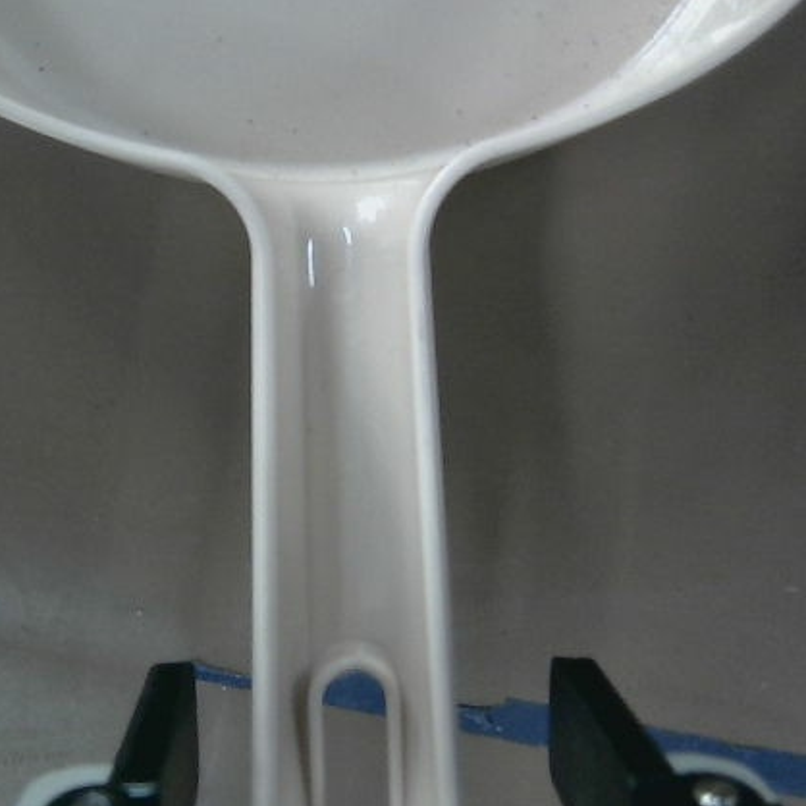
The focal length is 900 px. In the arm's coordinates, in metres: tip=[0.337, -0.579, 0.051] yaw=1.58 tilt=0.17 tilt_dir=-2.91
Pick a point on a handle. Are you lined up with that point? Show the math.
Handle: pixel (348, 537)
Going straight down, the gripper lands at: (368, 707)
Error right in the image ≈ -0.003 m
Error up in the image ≈ 0.033 m
Image right, in the arm's axes = (cos(yaw), sin(yaw)) = (cos(1.58), sin(1.58)) = (-0.009, 1.000)
Image up, in the arm's axes = (-sin(yaw), cos(yaw)) = (-1.000, -0.009)
Move = error right * image right + error up * image up = -0.003 * (-0.009, 1.000) + 0.033 * (-1.000, -0.009) = (-0.033, -0.003) m
Target = tip + move = (0.337, -0.579) + (-0.033, -0.003) = (0.304, -0.582) m
Distance to move = sqrt((-0.033)^2 + (-0.003)^2) = 0.033 m
Lined up (within 0.02 m)? 0.033 >= 0.02, so no
